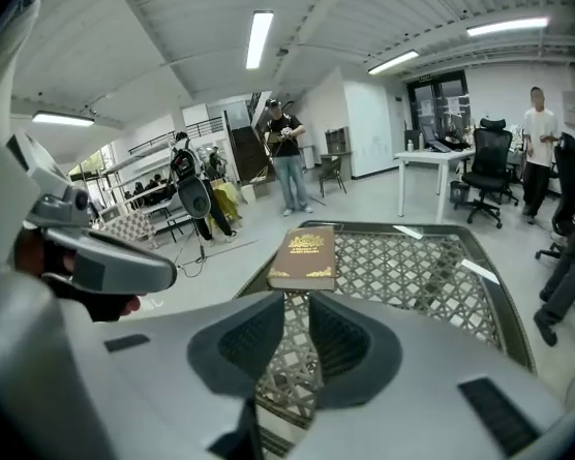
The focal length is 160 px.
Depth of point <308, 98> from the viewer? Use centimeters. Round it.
380

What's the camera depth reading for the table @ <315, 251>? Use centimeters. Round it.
39

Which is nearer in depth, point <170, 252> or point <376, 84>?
point <170, 252>

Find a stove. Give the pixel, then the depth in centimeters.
can't see any stove

